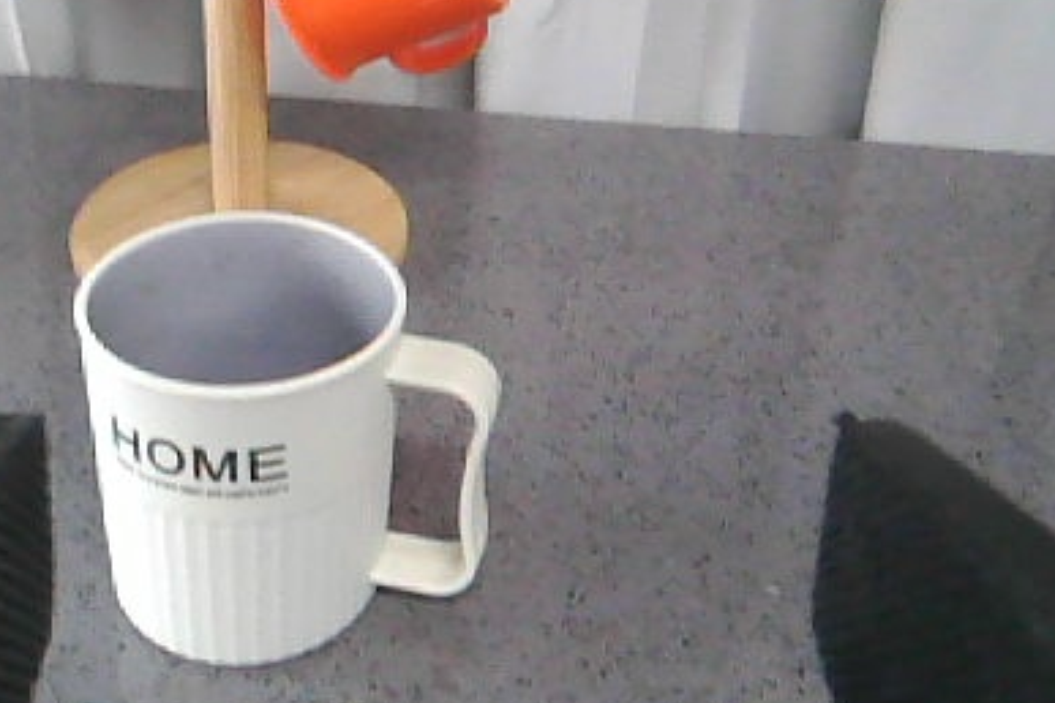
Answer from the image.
the cup at (246, 350) measured width	101 mm.
